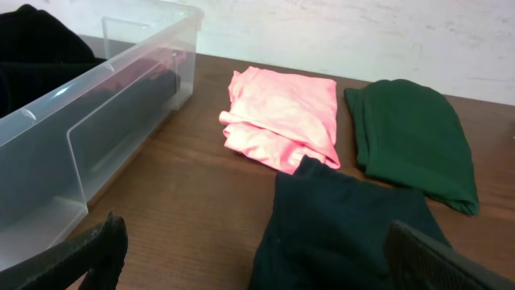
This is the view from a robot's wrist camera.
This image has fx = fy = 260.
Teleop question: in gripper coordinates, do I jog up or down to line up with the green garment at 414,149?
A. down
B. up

A. down

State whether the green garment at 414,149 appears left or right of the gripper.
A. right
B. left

A. right

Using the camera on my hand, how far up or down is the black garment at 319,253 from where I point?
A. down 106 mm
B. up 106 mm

A. down 106 mm

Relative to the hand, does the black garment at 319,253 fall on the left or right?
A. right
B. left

A. right

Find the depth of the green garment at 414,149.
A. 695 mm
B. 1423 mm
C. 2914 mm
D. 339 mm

D. 339 mm

